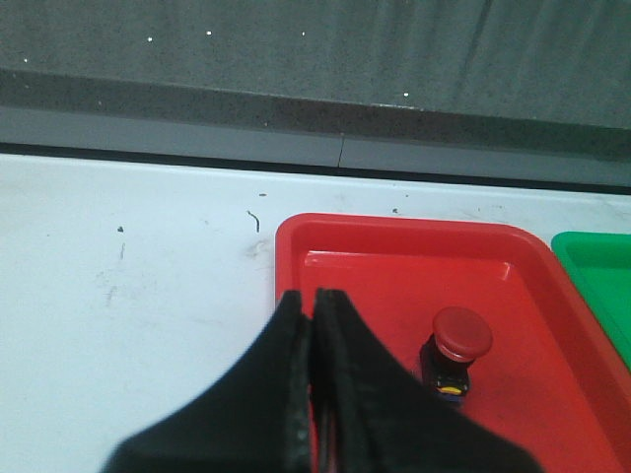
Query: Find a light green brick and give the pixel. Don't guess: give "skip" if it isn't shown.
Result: skip
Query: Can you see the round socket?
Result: No
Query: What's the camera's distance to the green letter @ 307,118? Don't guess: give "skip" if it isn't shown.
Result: skip
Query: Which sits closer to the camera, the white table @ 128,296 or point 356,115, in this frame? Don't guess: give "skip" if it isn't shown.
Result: The white table @ 128,296
